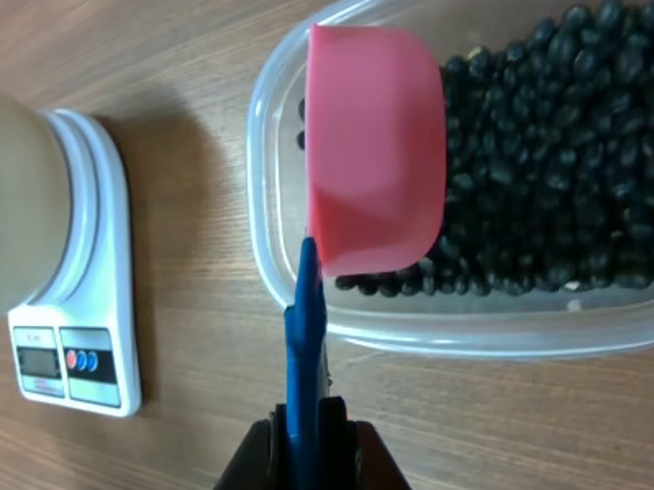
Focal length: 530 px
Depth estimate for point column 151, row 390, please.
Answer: 35.7 centimeters
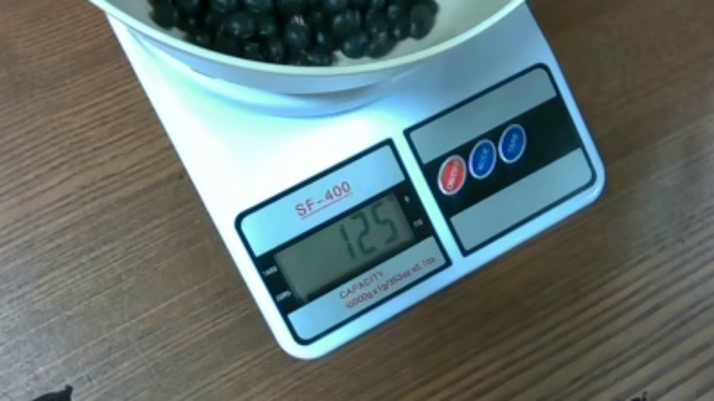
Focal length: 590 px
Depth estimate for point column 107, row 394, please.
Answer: 22.3 centimeters
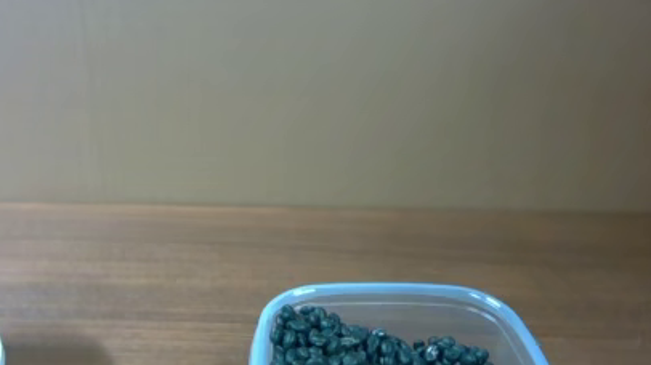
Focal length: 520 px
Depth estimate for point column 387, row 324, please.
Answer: 33.8 centimeters
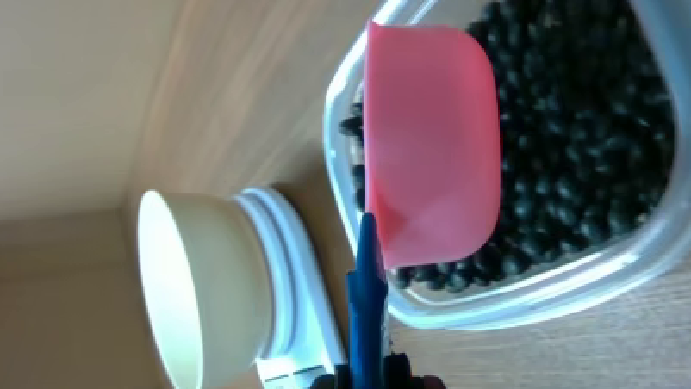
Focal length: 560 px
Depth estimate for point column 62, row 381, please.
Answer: 106.7 centimeters
